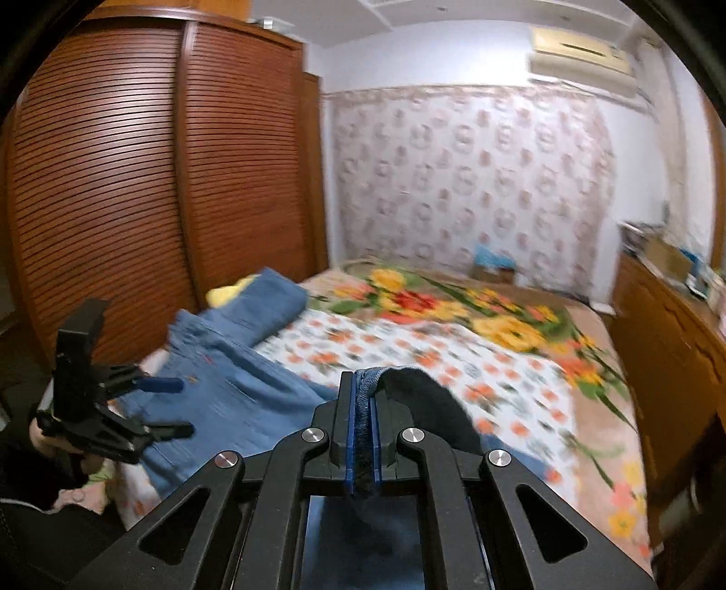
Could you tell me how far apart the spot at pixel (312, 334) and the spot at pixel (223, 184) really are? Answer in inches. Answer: 31.7
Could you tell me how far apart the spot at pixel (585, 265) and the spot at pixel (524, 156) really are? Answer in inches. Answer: 33.0
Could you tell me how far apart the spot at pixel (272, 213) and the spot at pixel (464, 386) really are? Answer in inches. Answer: 45.9
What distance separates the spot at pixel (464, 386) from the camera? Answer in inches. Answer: 15.4
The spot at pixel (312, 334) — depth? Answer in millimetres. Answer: 554
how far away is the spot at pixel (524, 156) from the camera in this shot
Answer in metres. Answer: 1.438
